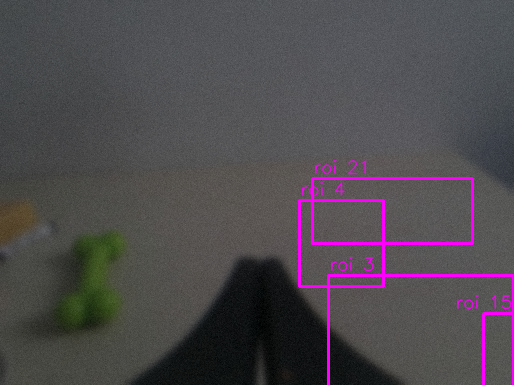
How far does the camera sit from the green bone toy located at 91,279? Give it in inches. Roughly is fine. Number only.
16
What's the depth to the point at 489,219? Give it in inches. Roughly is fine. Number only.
20
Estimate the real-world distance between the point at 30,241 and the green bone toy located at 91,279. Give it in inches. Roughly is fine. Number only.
6
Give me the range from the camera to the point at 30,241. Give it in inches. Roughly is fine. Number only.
20
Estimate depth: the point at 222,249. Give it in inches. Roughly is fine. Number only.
19
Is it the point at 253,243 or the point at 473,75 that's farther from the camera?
point at 473,75
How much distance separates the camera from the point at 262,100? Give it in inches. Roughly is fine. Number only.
25
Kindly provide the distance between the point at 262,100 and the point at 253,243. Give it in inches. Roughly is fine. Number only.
10
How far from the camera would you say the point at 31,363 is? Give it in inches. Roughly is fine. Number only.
13
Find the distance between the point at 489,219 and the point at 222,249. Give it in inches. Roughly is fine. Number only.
13
